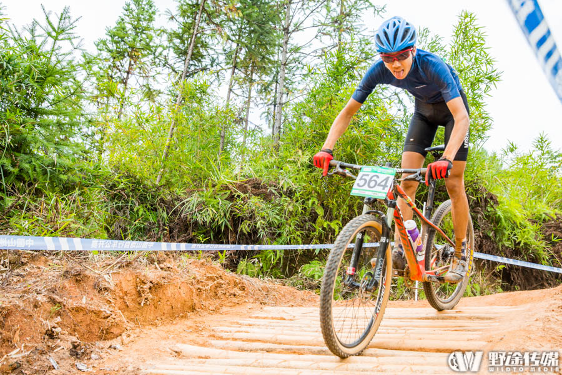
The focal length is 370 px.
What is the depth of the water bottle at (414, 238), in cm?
260.9
